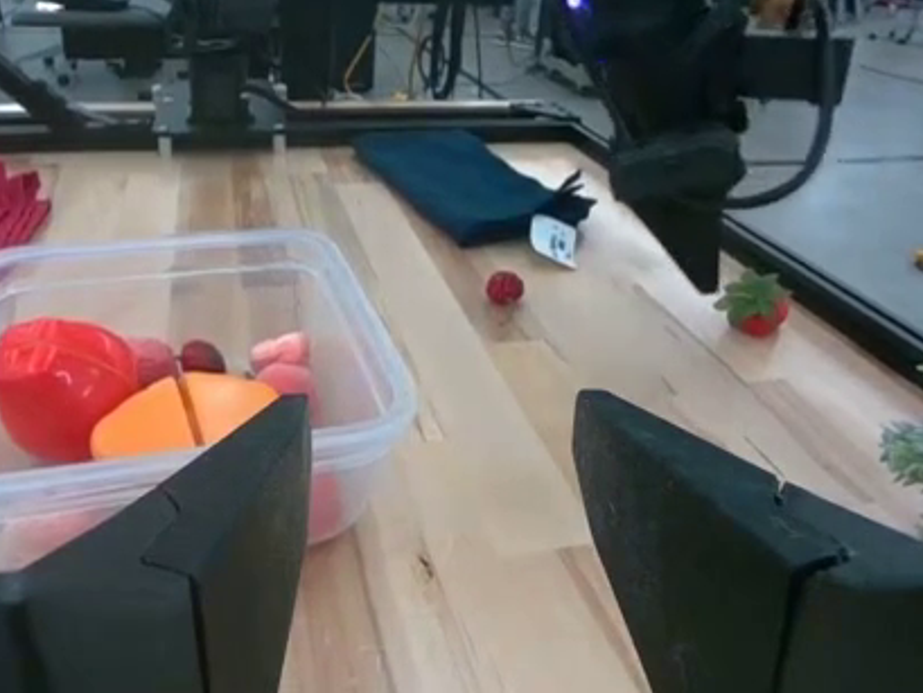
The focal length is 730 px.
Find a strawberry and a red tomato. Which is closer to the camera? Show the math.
Strawberry: at (757, 299), depth ≈ 43.7 cm
Red tomato: at (64, 364), depth ≈ 29.0 cm
Compare the depths: 29.0 < 43.7
Closer: red tomato
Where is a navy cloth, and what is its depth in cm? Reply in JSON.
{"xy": [441, 168], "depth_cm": 63.6}
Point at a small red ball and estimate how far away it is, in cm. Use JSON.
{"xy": [504, 285], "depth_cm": 45.5}
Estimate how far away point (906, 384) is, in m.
0.402
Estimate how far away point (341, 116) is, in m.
0.768
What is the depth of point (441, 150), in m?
0.679
